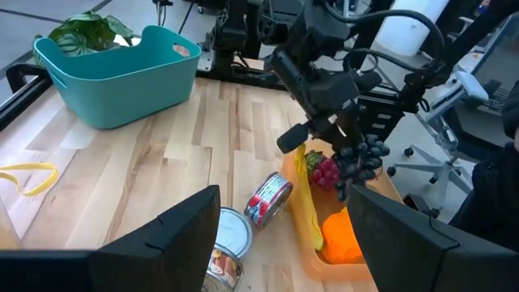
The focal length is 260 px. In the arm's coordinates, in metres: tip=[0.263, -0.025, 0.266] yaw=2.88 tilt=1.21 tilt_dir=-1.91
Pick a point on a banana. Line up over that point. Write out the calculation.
Banana: at (306, 199)
Where the gripper would land: below the picture
Error right in the picture: about 0.114 m
Error up in the picture: about 0.196 m
Picture right, in the arm's axes = (cos(yaw), sin(yaw)) = (cos(2.88), sin(2.88)) = (-0.966, 0.259)
Picture up, in the arm's axes = (-sin(yaw), cos(yaw)) = (-0.259, -0.966)
Move = error right * picture right + error up * picture up = 0.114 * (-0.966, 0.259) + 0.196 * (-0.259, -0.966) = (-0.161, -0.160) m
Goal = tip + move = (0.263, -0.025) + (-0.161, -0.160) = (0.102, -0.185) m
Distance to move = sqrt((-0.161)^2 + (-0.160)^2) = 0.227 m
Lined up before moving (within 0.02 m)? 0.227 >= 0.02, so no
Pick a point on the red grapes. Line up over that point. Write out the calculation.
Red grapes: at (322, 172)
Where the gripper would land: below the picture
Error right in the picture: about 0.156 m
Error up in the picture: about 0.269 m
Picture right, in the arm's axes = (cos(yaw), sin(yaw)) = (cos(2.88), sin(2.88)) = (-0.966, 0.259)
Picture up, in the arm's axes = (-sin(yaw), cos(yaw)) = (-0.259, -0.966)
Move = error right * picture right + error up * picture up = 0.156 * (-0.966, 0.259) + 0.269 * (-0.259, -0.966) = (-0.220, -0.219) m
Goal = tip + move = (0.263, -0.025) + (-0.220, -0.219) = (0.043, -0.244) m
Distance to move = sqrt((-0.220)^2 + (-0.219)^2) = 0.310 m
Lined up before moving (within 0.02 m)? 0.310 >= 0.02, so no
